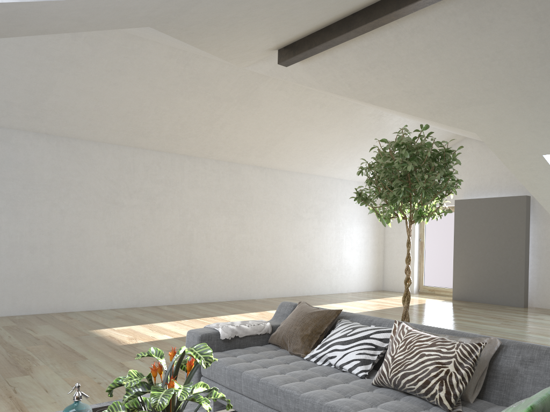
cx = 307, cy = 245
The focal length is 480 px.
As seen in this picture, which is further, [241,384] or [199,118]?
[199,118]

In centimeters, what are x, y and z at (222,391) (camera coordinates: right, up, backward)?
(-54, -91, -297)

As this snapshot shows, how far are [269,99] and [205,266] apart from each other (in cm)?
339

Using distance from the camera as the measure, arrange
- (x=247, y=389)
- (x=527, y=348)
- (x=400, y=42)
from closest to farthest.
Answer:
(x=527, y=348) → (x=247, y=389) → (x=400, y=42)

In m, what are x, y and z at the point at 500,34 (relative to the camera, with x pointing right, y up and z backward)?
(1.96, 2.15, -4.86)

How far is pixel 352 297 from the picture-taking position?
1069cm

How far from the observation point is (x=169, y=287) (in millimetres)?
8687

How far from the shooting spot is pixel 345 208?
11.6 metres

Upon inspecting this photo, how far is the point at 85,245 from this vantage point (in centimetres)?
773

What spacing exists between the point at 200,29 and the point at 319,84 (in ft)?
9.37

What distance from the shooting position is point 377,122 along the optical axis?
9.26 metres

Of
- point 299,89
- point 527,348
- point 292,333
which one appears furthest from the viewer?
point 299,89

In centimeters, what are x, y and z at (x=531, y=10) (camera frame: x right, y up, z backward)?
(210, 221, -448)

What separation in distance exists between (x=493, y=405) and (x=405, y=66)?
456 centimetres

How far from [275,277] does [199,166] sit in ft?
9.34

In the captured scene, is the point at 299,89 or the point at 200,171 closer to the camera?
the point at 299,89

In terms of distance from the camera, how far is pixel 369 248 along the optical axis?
40.1 ft

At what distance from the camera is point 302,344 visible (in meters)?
3.17

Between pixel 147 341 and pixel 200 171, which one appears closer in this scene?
pixel 147 341

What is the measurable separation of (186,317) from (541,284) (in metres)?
6.90

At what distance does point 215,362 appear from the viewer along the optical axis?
9.94 feet

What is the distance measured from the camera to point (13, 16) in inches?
106

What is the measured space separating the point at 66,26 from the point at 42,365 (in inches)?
116
